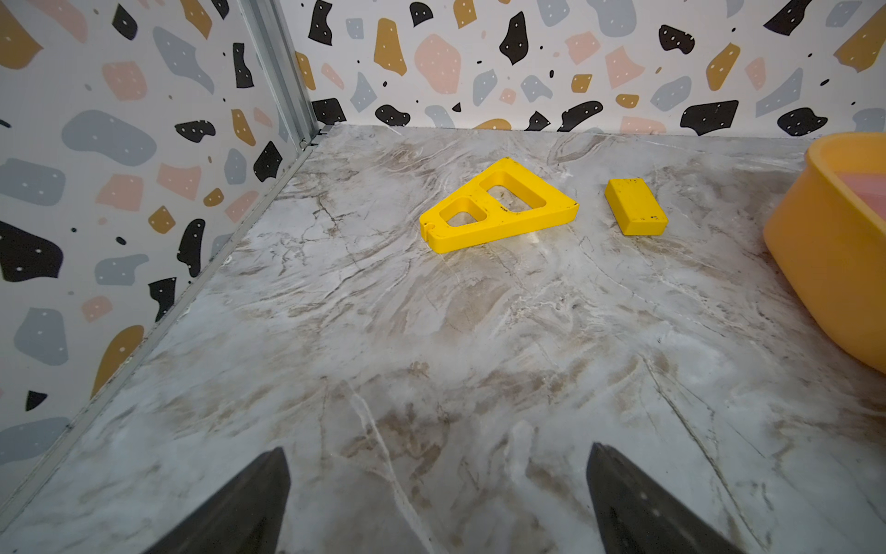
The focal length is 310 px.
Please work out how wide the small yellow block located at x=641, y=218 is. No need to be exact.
3 centimetres.
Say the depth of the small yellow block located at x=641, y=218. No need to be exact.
25 centimetres.
